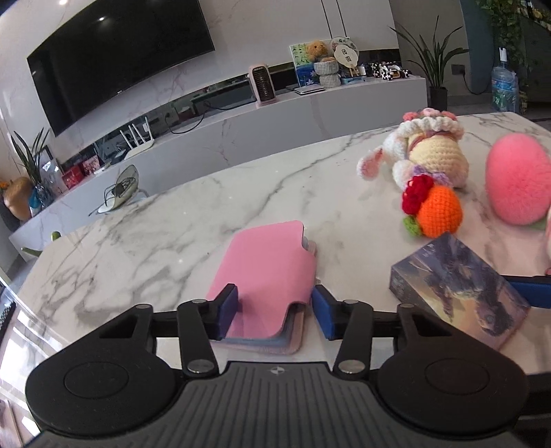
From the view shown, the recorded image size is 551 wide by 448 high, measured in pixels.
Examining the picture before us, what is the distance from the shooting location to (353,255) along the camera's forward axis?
0.635ft

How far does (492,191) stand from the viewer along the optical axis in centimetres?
16.3

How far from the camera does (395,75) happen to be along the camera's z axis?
120.9cm

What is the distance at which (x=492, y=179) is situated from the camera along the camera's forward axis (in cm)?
15.9

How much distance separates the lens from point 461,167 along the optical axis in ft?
0.613

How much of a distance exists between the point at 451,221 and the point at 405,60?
5.903 ft

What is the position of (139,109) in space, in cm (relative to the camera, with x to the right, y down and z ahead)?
(-85.4, -74.7, 130.1)

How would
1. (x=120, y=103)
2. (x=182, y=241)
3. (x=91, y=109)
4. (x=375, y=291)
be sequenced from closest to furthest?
(x=375, y=291)
(x=182, y=241)
(x=91, y=109)
(x=120, y=103)

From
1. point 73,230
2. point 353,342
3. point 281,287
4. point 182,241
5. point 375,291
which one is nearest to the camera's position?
point 353,342

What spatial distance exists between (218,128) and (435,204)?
49.27 inches

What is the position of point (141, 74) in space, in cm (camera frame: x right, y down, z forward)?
(-75.8, -86.6, 109.2)

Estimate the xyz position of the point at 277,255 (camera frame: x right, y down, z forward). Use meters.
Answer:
(0.000, 0.016, 0.164)

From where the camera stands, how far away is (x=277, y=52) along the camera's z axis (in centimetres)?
124.1

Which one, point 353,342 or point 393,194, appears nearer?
point 353,342

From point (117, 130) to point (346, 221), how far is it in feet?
5.518

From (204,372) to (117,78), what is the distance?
1.621m

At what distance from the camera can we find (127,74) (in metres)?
1.070

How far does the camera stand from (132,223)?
0.345m

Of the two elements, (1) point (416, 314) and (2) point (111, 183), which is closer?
(1) point (416, 314)

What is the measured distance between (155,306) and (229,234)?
10.1cm

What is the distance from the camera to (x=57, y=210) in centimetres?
128.9

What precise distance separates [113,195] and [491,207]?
1.365 m

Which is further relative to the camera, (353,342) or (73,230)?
(73,230)
